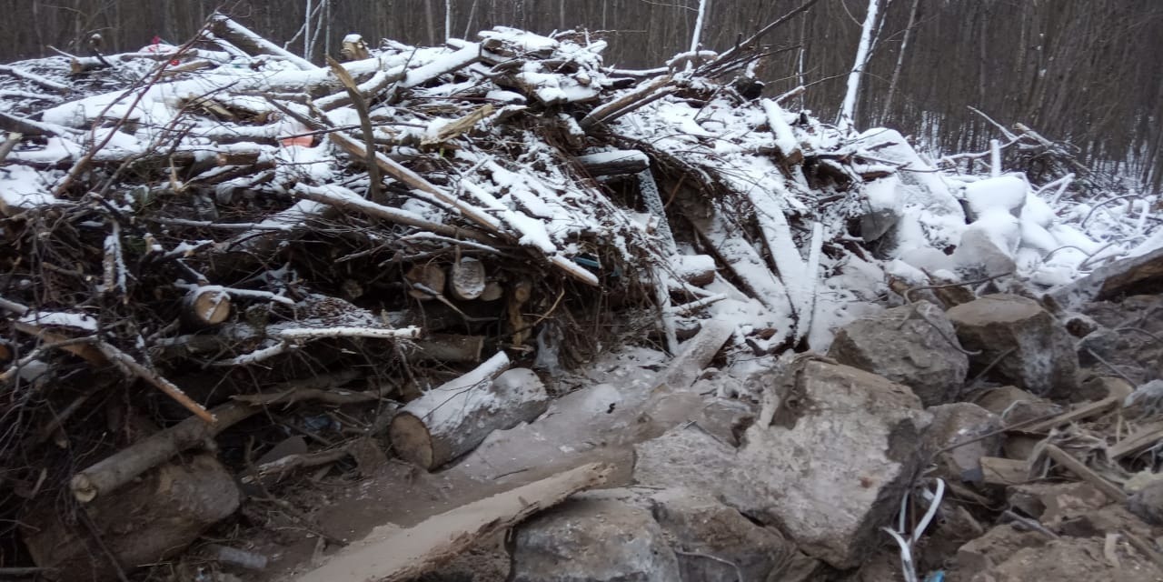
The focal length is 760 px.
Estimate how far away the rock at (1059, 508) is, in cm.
272.1
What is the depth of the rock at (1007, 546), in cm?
262.1
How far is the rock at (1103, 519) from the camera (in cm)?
252.9
